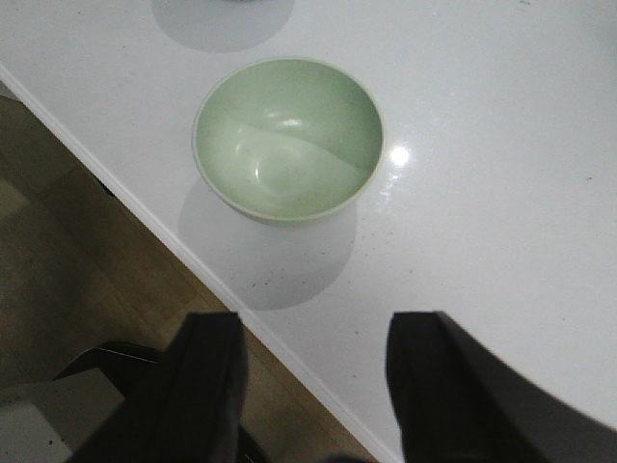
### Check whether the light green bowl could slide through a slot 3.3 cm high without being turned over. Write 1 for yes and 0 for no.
0

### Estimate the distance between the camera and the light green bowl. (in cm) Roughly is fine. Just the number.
37

